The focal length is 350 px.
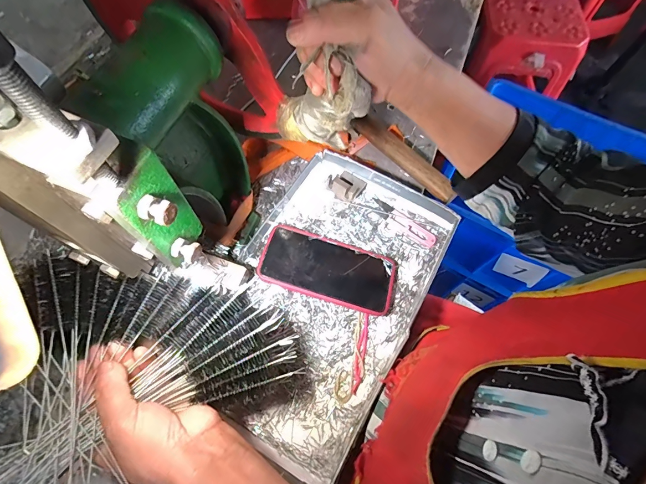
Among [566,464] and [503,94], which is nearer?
[566,464]

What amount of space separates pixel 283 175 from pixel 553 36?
94.3cm

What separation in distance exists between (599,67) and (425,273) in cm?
191.6

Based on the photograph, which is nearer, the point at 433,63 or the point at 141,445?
the point at 141,445

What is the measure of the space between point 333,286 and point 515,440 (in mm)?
234

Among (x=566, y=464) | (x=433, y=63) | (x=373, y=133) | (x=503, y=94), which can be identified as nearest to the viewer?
(x=566, y=464)

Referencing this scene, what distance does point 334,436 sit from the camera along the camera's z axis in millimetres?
367

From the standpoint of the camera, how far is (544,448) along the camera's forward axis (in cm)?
19.8

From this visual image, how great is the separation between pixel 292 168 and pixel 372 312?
0.240 metres

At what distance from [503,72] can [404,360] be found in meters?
0.995

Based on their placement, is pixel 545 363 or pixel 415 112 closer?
pixel 545 363

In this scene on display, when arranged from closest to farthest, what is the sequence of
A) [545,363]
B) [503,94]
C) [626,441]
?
1. [626,441]
2. [545,363]
3. [503,94]

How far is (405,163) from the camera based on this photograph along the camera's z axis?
49.3cm

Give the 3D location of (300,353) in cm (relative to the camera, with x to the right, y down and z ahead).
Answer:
(-2.6, 12.6, 39.4)

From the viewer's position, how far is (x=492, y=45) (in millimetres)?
980

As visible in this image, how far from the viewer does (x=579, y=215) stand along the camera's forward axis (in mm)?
287

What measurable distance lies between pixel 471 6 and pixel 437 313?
602 millimetres

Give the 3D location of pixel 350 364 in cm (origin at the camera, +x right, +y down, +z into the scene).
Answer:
(3.2, 14.0, 39.6)

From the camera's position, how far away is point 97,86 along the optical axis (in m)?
0.219

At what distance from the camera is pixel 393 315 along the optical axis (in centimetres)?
42.6

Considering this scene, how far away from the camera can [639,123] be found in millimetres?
1737

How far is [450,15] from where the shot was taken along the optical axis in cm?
63.1

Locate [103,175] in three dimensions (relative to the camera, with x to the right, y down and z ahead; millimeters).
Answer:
(-104, -31, 164)
